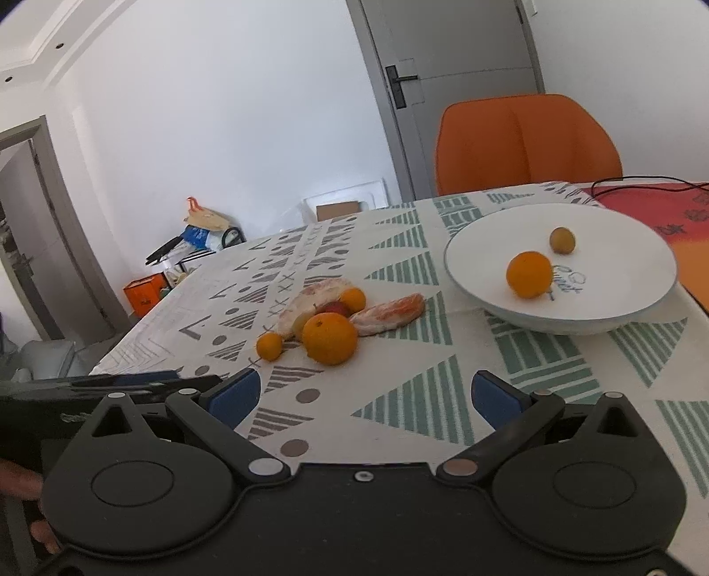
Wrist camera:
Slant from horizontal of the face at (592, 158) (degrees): 66
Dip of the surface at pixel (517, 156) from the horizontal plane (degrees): 70
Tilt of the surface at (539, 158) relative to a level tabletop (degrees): 71
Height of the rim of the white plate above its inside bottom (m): 0.034
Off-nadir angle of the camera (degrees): 61
